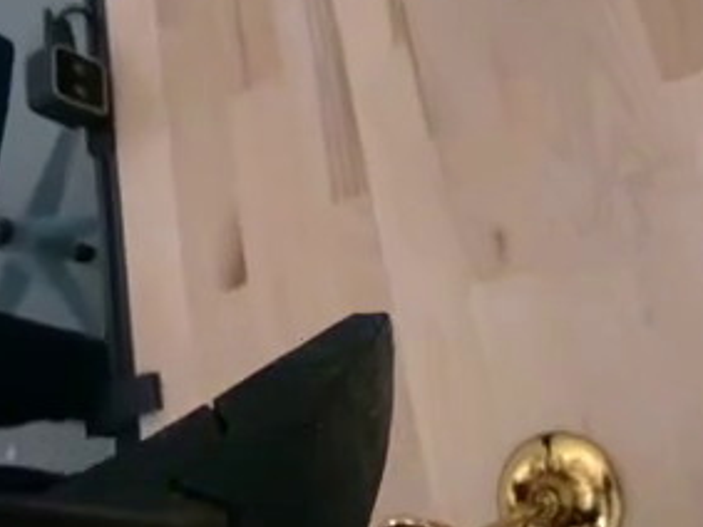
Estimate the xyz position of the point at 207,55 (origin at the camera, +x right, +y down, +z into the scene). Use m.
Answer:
(-0.099, -0.146, 0.583)

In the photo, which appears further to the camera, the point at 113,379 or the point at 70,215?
the point at 70,215

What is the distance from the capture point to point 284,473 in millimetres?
71

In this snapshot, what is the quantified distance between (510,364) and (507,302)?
0.112ft

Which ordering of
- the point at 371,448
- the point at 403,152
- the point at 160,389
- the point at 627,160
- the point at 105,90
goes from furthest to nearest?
the point at 105,90 > the point at 160,389 > the point at 403,152 > the point at 627,160 > the point at 371,448

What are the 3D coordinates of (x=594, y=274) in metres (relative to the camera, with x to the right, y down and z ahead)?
(0.131, 0.007, 0.423)

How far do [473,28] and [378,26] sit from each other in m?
0.07

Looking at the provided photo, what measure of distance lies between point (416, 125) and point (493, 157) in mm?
56

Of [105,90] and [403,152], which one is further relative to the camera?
[105,90]

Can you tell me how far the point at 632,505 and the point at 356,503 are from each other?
0.35m

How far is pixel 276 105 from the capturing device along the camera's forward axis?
547mm

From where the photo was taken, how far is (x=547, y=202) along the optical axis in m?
0.44

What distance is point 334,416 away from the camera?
0.269 feet

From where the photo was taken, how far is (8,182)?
1680mm

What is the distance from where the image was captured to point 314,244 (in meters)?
0.51

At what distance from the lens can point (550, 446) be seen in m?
0.42

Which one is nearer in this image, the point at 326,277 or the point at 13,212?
the point at 326,277

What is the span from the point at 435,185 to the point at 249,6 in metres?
0.20

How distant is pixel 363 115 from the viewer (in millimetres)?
513

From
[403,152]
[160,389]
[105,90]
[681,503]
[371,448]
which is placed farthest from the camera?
[105,90]

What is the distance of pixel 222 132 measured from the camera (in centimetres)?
56.4

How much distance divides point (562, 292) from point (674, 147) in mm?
100

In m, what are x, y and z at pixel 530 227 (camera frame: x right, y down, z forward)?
(0.101, -0.020, 0.447)
